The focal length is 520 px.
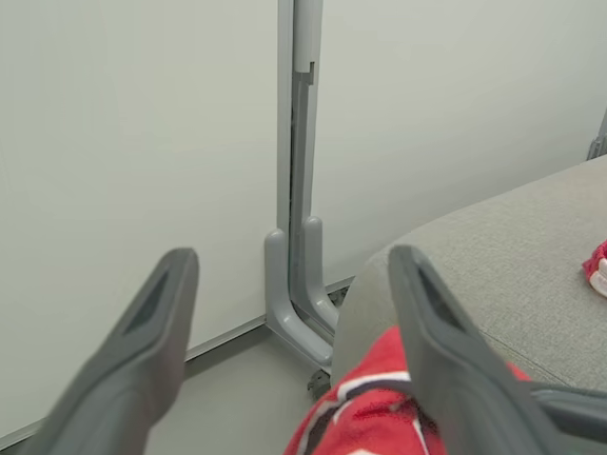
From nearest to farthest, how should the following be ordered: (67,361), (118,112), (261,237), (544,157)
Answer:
(118,112), (67,361), (261,237), (544,157)

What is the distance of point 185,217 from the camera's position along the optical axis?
28.31 inches

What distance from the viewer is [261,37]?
2.242 feet

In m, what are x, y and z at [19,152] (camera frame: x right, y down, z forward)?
(-0.304, -0.081, 0.552)

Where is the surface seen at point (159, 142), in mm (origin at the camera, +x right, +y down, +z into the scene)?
(-180, -107, 651)

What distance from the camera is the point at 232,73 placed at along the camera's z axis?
2.221ft

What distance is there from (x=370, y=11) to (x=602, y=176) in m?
0.43

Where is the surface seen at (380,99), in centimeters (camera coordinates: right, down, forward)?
(13.2, -21.7, 86.9)

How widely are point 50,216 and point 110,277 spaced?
0.394ft

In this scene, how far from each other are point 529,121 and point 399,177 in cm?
44.3

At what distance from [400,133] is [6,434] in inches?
30.26

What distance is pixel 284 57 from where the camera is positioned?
72.0 cm

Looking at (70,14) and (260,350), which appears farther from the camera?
(260,350)

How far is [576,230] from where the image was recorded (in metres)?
0.59

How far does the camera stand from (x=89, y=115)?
0.58 m

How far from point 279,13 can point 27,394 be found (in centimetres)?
60.3

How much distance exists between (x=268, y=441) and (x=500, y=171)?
0.82 meters

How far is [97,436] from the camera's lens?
0.07 m

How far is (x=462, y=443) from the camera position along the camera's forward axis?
67 mm

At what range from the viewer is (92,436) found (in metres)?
0.07

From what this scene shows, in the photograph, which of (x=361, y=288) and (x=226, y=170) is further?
(x=226, y=170)

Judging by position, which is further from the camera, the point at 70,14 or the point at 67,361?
the point at 67,361

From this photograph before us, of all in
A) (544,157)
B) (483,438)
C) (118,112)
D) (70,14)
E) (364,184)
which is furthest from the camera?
(544,157)
